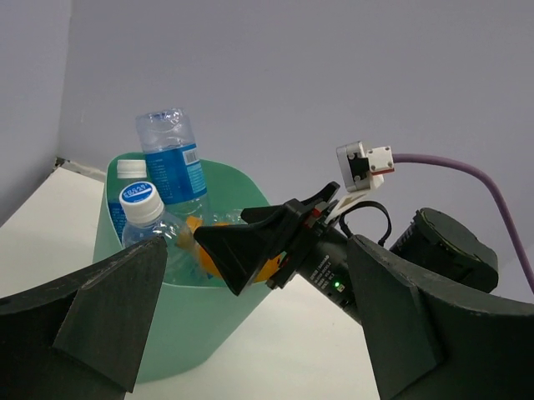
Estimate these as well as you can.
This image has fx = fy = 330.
Determine how far the end effector tips are from the mint-green bin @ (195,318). I need it in centimetres.

23.4 centimeters

In this picture, the blue-labelled bottle @ (165,132) is left of the gripper or right?

Left

4 centimeters forward along the gripper axis — would that still leave it short of the white cap @ (139,199)? Return a boolean.

True

